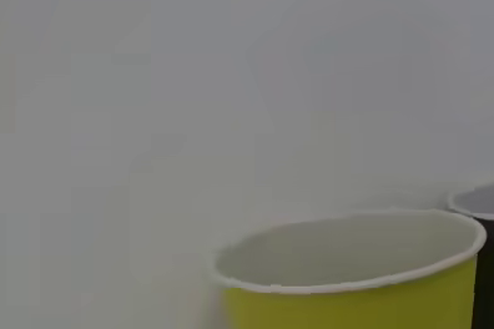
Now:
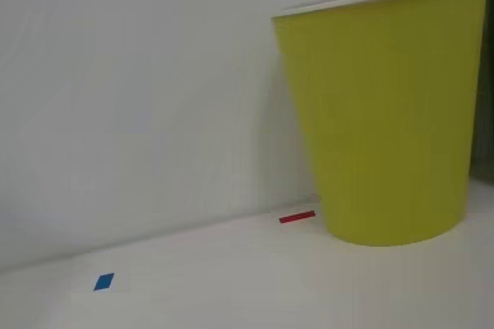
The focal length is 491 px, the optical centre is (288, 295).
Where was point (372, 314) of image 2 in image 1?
out of view
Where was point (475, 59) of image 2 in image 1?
out of view
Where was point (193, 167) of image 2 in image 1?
out of view
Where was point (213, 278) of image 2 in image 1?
out of view
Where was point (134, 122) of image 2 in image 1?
out of view
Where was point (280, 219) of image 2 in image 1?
out of view
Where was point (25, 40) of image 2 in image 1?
out of view
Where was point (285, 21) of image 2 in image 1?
[237, 294]
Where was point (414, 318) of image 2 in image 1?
out of view
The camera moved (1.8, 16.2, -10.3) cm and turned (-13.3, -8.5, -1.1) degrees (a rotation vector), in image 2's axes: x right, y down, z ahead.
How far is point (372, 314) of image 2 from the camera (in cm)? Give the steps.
Same point in image 1: out of view, so can't triangulate
Depth ≈ 41.7 cm
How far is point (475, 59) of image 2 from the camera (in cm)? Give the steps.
Same point in image 1: out of view, so can't triangulate
Depth ≈ 43.8 cm
